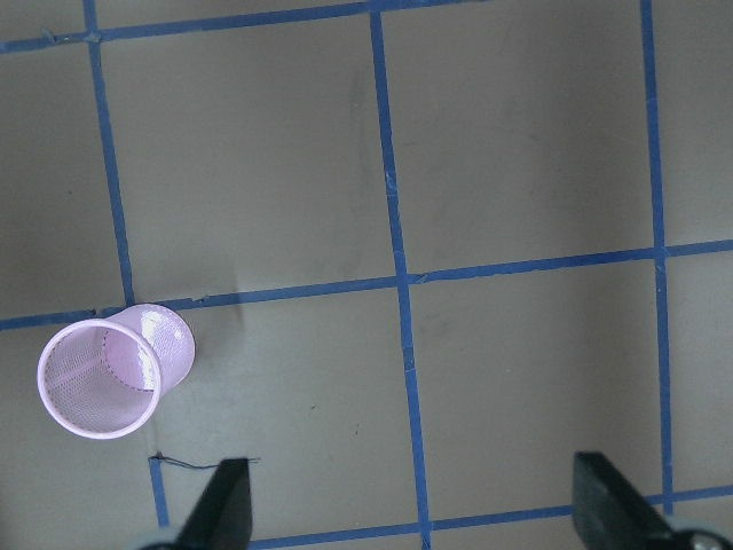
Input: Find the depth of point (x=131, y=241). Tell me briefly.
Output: The depth is 47.7 cm.
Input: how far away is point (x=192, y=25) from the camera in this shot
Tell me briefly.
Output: Roughly 45.7 cm from the viewpoint.
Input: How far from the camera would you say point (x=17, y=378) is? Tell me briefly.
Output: It's roughly 49.0 cm from the lens.
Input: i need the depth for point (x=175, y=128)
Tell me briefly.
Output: 46.7 cm or so.
